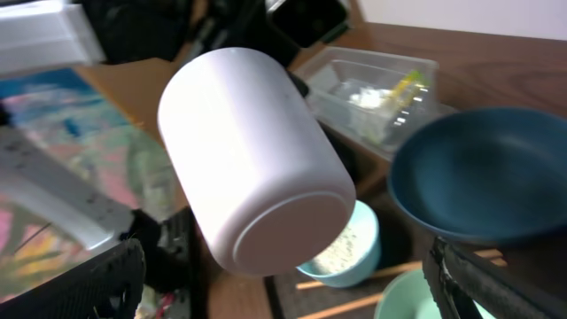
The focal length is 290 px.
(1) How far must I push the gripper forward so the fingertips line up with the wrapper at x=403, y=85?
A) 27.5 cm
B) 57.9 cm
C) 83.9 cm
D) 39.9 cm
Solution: D
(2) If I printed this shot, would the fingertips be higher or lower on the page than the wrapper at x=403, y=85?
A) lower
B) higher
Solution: A
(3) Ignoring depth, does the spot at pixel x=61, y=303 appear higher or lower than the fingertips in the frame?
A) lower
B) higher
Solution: A
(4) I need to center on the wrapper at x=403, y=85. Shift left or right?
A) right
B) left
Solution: A
